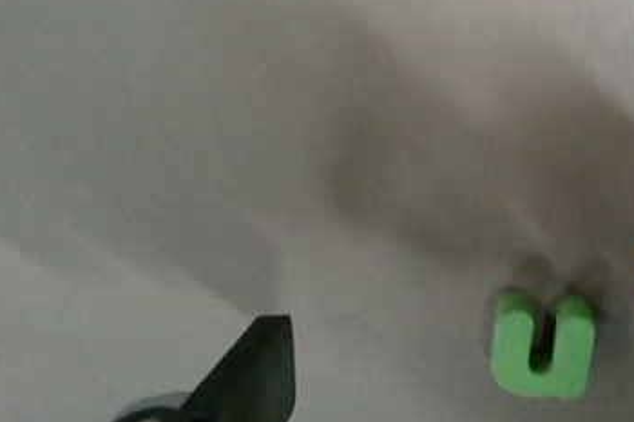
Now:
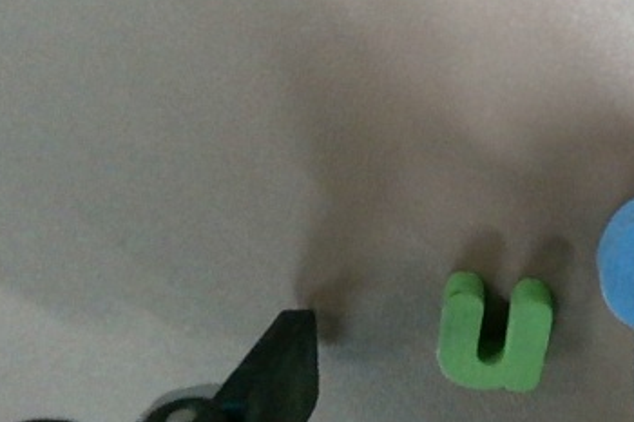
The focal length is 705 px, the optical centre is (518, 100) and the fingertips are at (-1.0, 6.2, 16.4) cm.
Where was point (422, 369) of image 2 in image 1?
[478, 379]
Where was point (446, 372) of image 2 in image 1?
[500, 382]
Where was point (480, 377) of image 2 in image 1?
[532, 387]
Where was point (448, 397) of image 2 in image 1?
[502, 405]
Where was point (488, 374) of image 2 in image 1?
[538, 383]
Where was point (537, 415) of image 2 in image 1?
[583, 421]
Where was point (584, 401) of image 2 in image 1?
[626, 408]
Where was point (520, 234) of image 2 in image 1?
[562, 253]
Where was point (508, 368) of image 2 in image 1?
[556, 378]
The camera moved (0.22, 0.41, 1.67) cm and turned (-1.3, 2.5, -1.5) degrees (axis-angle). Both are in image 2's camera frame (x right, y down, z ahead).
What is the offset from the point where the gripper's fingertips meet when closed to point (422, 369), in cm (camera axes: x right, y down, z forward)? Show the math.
In image 1: (478, 379)
Lens distortion: small, but the shift is too small to rely on once the turn is undone
Depth ≈ 15.5 cm
Right of the camera = (x - centre x) · depth / focal length = (422 - 518) · 15.5 / 705 = -2.1 cm
Down from the camera = (y - centre y) · depth / focal length = (369 - 100) · 15.5 / 705 = 5.9 cm
From the fingertips = (right, down, depth) - fingertips = (-2.1, 5.9, 15.5) - (-1.0, 6.2, 16.4) = (-1.1, -0.3, -0.9) cm
Between the fingers? yes
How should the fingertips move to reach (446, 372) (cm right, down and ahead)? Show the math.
In image 1: (500, 382)
Lens distortion: small
Corrected for the turn = (500, 382) rotated by (1.3, -2.5, 1.5) degrees = (462, 363)
Shift in x = 462 - 446 = 16 px
Pixels from centre = 462 - 518 = -56 px
Depth = (focal length · move right - pixels from centre · move ahead) / shift = (705 · 0.22 - (-56) · 1.67) / 16 = (155.1 - (-93.52)) / 16 = 248.62 / 16 = 15.5 cm
Right of the camera = (x - centre x) · depth / focal length = (446 - 518) · 15.5 / 705 = -1.6 cm
Down from the camera = (y - centre y) · depth / focal length = (372 - 100) · 15.5 / 705 = 6.0 cm
From the fingertips = (right, down, depth) - fingertips = (-1.6, 6.0, 15.5) - (-1.0, 6.2, 16.4) = (-0.6, -0.2, -0.9) cm
Between the fingers? yes
